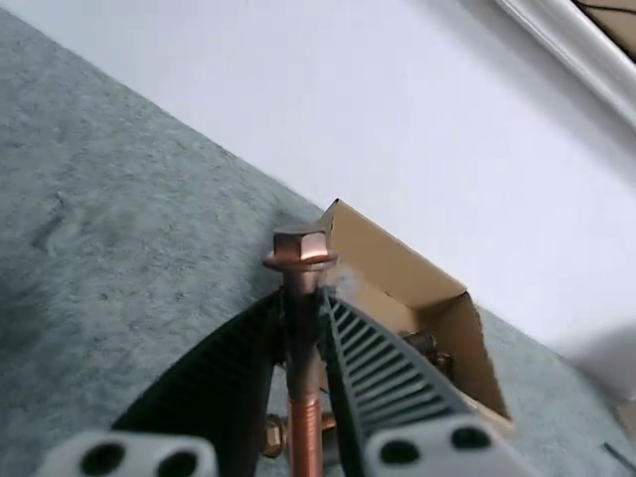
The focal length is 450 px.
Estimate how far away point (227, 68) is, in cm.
39.7
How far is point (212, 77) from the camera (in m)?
0.402
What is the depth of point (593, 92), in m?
0.394
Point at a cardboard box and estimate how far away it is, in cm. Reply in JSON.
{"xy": [400, 288], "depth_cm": 40.6}
